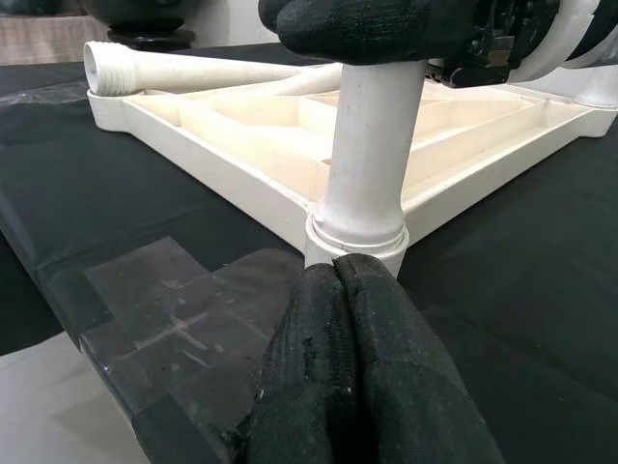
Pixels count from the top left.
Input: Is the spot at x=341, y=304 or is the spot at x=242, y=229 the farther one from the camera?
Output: The spot at x=242, y=229.
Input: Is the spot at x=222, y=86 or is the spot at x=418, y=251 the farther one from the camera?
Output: The spot at x=222, y=86.
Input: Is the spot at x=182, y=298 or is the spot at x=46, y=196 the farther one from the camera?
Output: The spot at x=46, y=196.
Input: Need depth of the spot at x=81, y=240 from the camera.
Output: 221mm.
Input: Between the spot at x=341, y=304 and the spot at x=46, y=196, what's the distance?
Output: 264mm.
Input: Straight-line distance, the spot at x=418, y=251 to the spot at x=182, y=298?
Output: 131mm.
